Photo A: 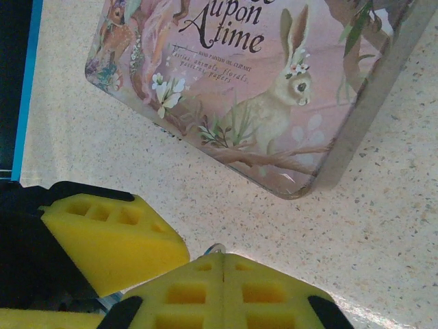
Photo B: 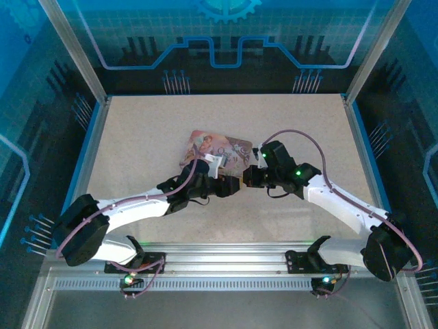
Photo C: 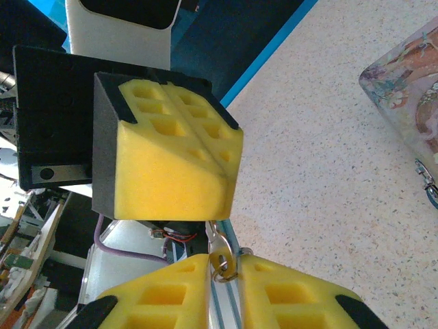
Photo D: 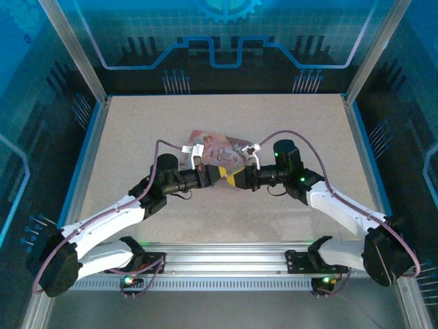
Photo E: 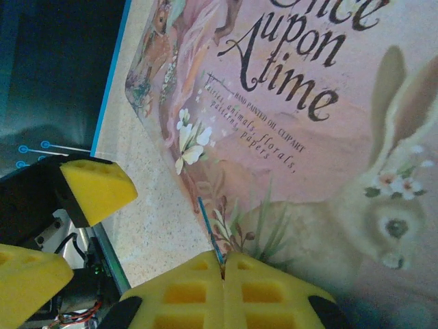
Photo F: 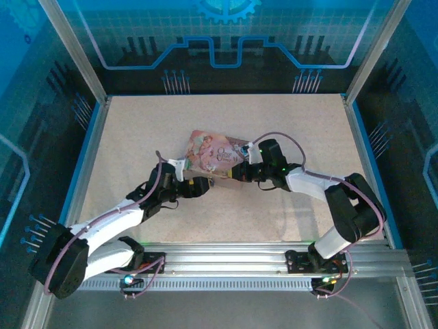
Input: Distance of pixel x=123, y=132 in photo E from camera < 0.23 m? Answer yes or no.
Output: no
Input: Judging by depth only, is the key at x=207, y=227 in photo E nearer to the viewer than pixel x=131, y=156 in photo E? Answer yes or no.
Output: yes
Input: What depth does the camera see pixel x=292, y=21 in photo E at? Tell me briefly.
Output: Depth: 0.10 m.
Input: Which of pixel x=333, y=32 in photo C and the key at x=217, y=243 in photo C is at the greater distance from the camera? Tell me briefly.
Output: Pixel x=333, y=32 in photo C.
